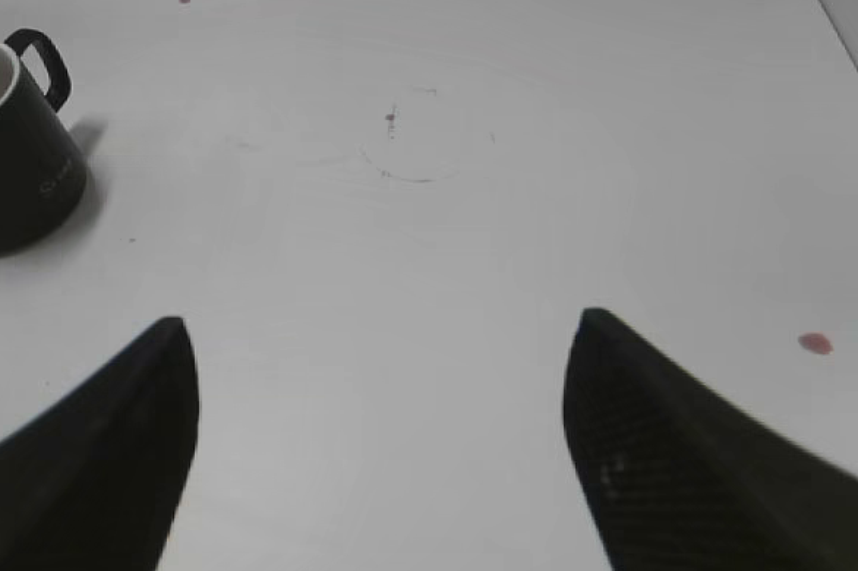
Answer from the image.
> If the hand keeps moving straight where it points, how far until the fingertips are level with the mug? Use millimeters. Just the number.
245
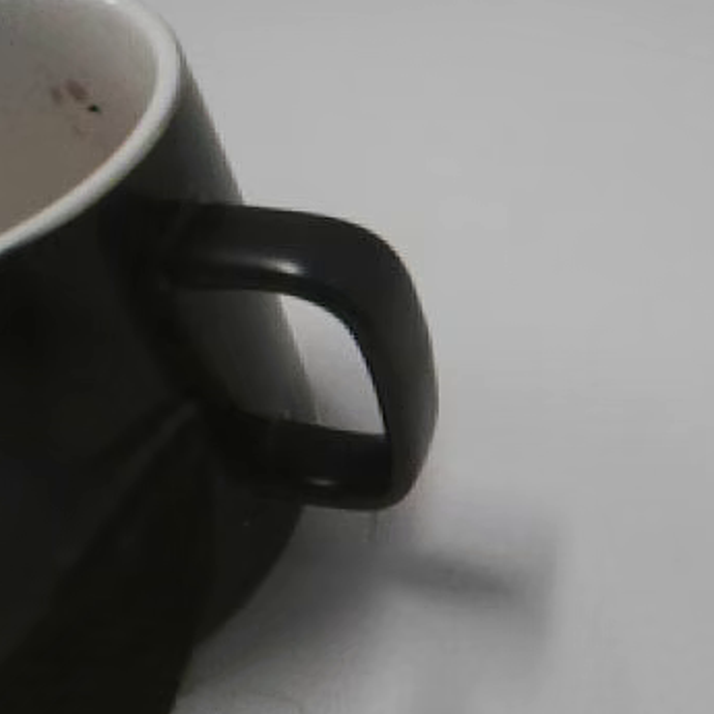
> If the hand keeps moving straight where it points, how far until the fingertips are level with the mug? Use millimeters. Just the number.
11
